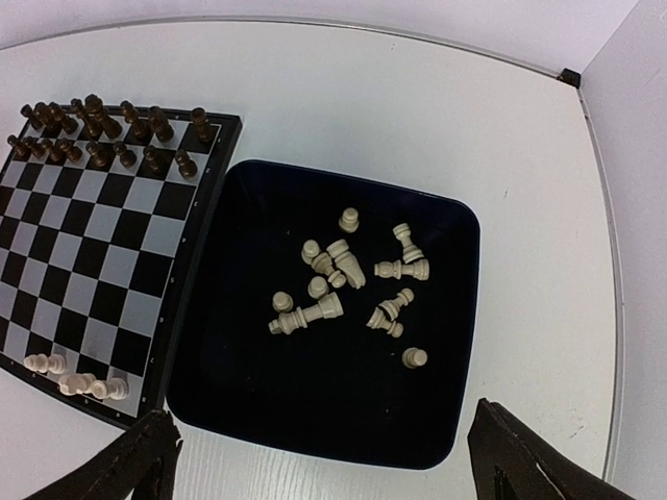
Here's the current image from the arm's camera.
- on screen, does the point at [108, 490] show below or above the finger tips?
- Below.
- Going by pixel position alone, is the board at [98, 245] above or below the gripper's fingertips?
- Above.
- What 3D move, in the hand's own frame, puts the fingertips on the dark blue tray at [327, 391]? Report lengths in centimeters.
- 0.3 cm to the right, 11.7 cm down, 11.8 cm forward.
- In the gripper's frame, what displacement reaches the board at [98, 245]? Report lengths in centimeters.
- 19.1 cm to the left, 2.5 cm down, 18.0 cm forward.
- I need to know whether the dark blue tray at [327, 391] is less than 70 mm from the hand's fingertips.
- No.
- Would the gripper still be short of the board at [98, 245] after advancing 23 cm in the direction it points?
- No.
